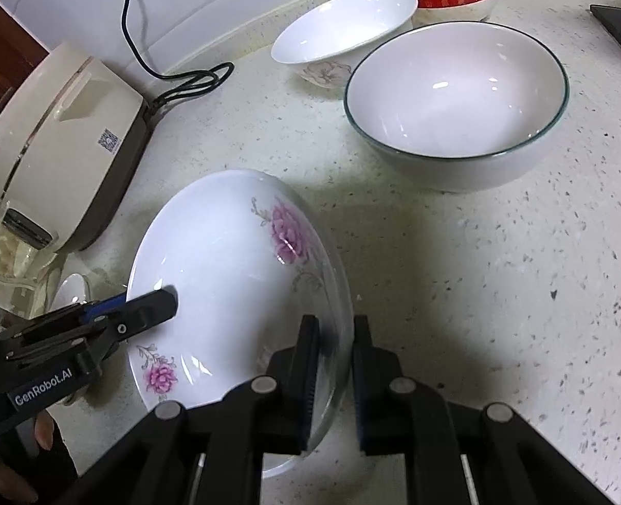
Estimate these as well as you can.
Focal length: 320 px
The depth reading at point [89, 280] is 32.1cm.
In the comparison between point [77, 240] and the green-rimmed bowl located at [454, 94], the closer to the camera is the green-rimmed bowl located at [454, 94].
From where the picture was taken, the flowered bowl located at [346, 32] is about 20.6cm away.
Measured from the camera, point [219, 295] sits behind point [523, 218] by 5.9cm.
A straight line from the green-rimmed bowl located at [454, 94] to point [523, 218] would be 8.3cm long.
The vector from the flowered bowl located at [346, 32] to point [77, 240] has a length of 38.5cm.
